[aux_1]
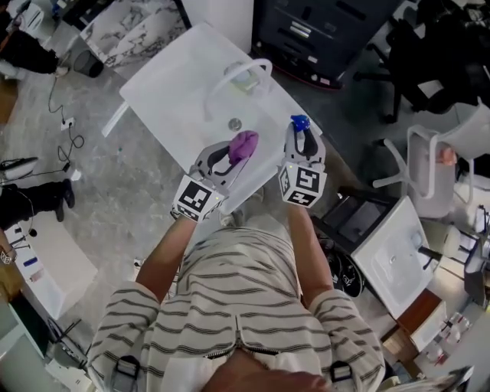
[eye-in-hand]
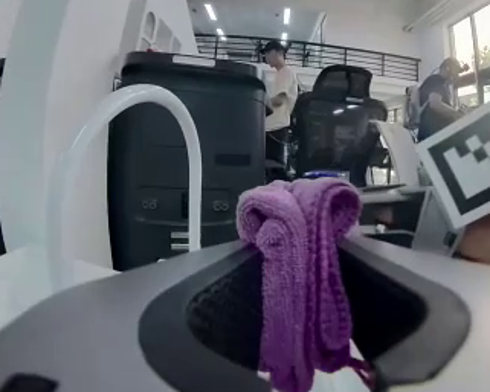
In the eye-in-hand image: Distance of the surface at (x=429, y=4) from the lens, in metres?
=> 3.31
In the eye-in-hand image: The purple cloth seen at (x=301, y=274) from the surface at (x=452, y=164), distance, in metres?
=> 0.12
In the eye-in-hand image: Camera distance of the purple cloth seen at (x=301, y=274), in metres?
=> 0.10
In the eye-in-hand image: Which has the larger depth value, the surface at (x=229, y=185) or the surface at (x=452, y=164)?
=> surface at (x=229, y=185)
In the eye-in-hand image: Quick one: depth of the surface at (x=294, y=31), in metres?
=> 5.16
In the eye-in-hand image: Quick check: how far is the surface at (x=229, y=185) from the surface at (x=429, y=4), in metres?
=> 7.07
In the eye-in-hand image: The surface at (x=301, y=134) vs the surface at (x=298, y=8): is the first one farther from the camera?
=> no
